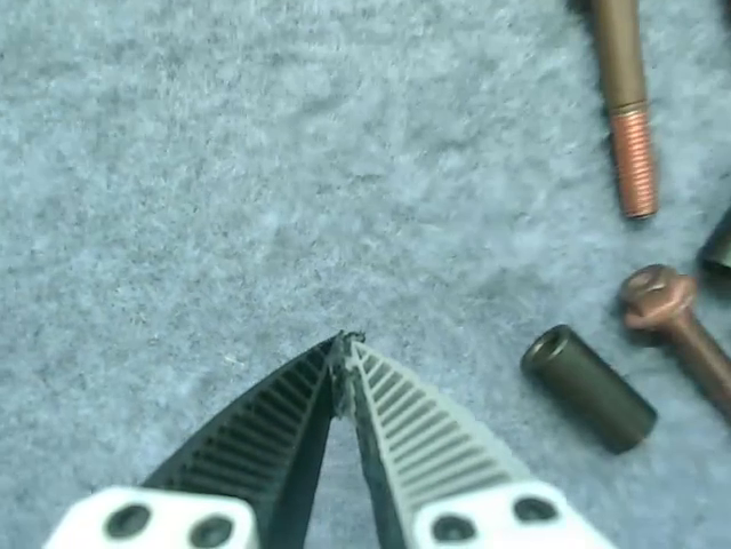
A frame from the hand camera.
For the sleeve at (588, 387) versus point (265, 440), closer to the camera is point (265, 440).
